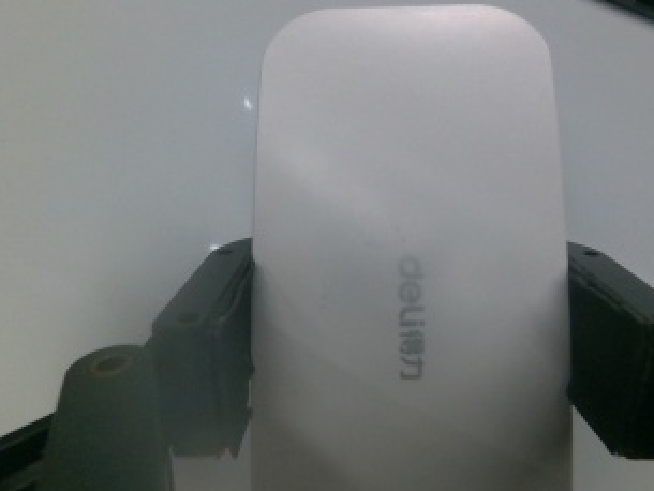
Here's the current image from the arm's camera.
What is the distance between the camera and pixel (339, 176)? Answer in cm.
=> 8.9 cm
Depth estimate for the white eraser at (410, 264), please. Answer in cm.
=> 8.6 cm
Camera-to-pixel (262, 477) range? Answer in cm.
=> 8.5 cm
